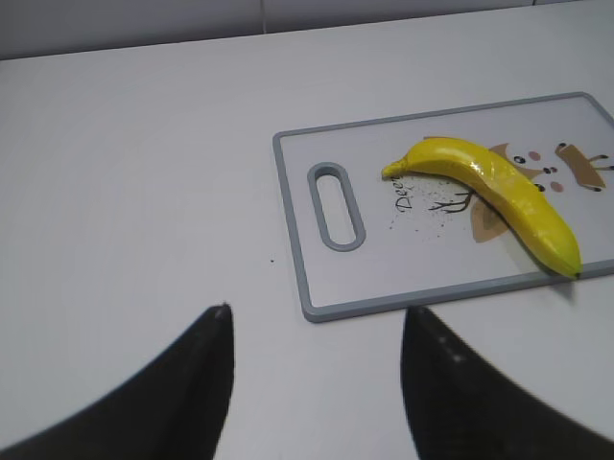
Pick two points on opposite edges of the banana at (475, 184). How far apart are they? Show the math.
Actual size ~ 16.0 cm
Endpoints: (411, 149), (575, 239)
Size in pixels = sqrt((575 - 411)**2 + (239 - 149)**2) = 187 px
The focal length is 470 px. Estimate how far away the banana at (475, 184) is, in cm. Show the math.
Depth = focal length * actual size / size in pixels = 470 * 16.0 / 187 = 40.2 cm
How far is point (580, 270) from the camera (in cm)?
38.9
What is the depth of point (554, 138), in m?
0.492
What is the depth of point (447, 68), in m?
0.588
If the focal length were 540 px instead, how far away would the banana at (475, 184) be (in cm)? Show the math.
Depth = focal length * actual size / size in pixels = 540 * 16.0 / 187 = 46.2 cm
